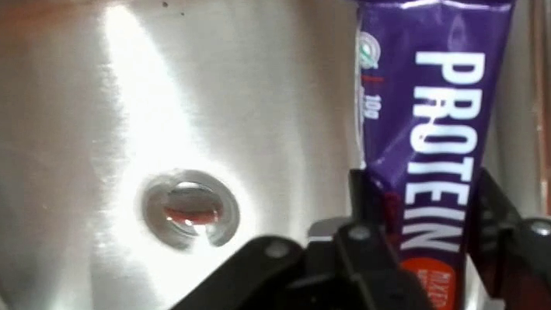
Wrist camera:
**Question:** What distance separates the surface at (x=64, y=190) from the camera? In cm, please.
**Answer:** 39.5 cm

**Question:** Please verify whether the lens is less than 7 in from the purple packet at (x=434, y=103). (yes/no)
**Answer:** Yes

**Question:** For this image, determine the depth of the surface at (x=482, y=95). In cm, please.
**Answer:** 13.4 cm

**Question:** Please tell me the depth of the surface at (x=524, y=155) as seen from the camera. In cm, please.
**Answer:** 24.1 cm

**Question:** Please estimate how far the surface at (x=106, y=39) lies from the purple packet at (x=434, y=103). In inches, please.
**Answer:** 9.9 in

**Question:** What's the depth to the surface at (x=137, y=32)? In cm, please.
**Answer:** 33.4 cm

